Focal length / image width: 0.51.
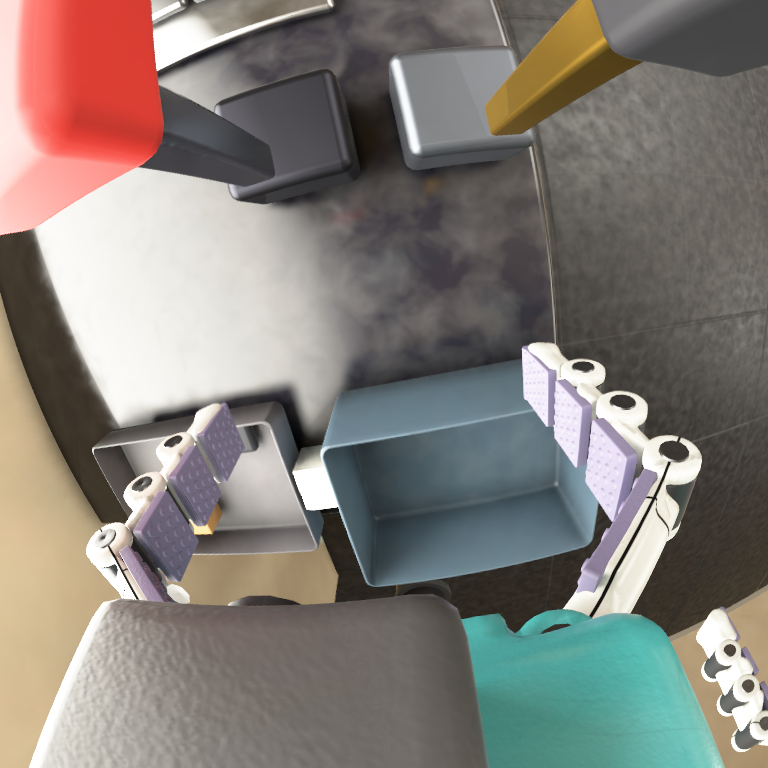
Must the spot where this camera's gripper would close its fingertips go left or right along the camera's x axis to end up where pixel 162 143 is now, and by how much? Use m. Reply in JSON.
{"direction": "left", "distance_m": 0.060}

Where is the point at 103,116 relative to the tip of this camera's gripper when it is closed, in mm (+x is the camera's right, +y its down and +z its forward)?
(-42, -49, -108)

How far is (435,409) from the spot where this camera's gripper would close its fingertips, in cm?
17.9

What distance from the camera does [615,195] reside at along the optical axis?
1.088 metres

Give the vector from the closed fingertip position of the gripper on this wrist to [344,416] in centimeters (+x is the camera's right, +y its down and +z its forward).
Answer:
(-3.1, 2.3, 19.6)

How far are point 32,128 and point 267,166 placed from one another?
161mm

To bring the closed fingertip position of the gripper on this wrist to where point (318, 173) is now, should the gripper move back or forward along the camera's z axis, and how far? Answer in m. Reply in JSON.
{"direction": "forward", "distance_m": 0.105}

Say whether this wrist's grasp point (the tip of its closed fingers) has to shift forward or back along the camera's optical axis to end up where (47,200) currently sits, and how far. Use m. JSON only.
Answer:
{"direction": "back", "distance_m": 0.096}

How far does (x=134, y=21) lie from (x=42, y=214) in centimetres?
4.7

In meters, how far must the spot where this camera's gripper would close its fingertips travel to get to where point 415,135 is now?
0.206

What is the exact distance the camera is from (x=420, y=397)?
1.146ft

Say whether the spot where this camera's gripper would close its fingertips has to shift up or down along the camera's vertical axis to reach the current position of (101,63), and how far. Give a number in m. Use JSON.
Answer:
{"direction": "up", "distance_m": 0.059}

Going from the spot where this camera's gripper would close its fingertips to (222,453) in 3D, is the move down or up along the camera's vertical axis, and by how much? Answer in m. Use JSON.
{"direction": "down", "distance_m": 0.020}

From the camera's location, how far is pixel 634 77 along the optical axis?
2.945 feet

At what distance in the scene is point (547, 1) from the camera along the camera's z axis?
81.0 centimetres

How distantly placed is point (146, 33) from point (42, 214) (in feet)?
0.150

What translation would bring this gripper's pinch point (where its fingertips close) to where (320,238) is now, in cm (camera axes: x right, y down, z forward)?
(-5.6, -14.2, 19.6)

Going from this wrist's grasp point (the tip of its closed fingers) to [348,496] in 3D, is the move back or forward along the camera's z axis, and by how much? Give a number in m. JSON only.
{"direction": "forward", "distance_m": 0.212}

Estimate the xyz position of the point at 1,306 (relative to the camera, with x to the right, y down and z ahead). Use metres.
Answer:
(-0.543, -0.110, 0.360)

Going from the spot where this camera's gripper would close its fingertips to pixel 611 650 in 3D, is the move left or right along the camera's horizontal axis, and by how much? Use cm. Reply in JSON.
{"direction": "right", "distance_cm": 2.8}
